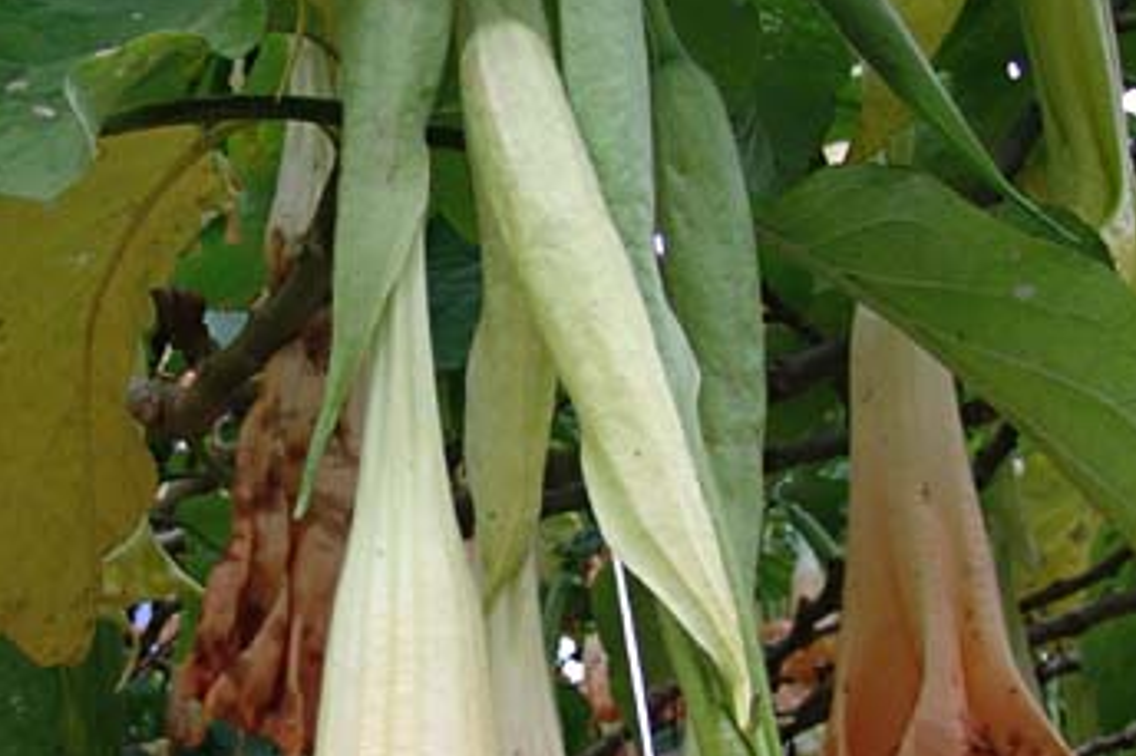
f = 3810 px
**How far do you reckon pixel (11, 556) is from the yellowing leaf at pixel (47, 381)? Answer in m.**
Approx. 0.066 meters

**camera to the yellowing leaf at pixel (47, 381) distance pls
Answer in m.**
Approx. 1.095 meters

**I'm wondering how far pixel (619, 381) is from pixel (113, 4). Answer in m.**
Approx. 0.242 meters

